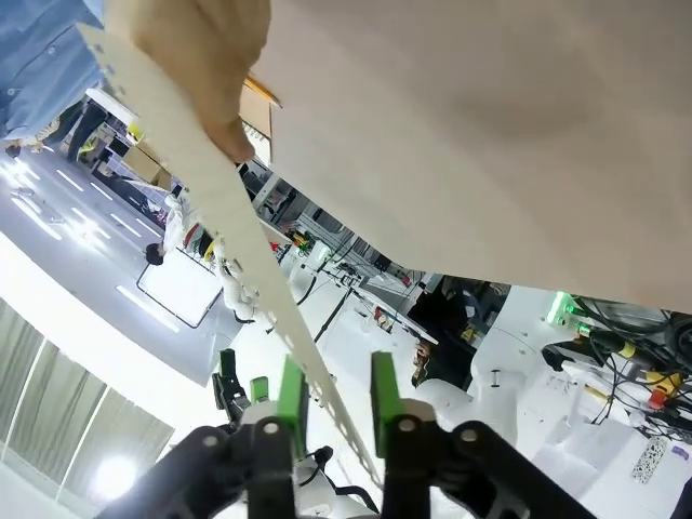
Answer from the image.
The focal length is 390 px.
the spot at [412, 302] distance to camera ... 9.3 ft
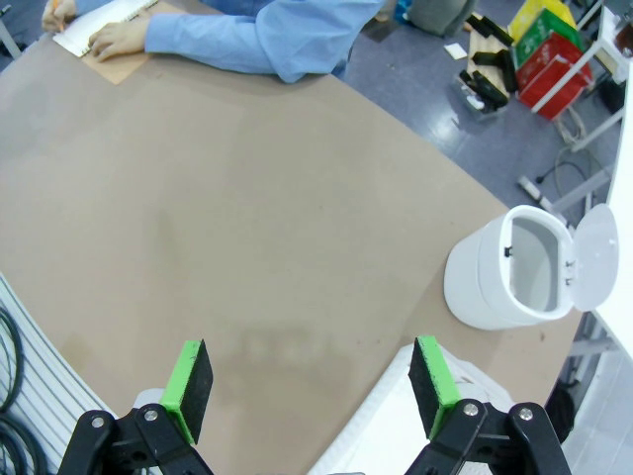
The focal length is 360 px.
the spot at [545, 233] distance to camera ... 1.3 ft
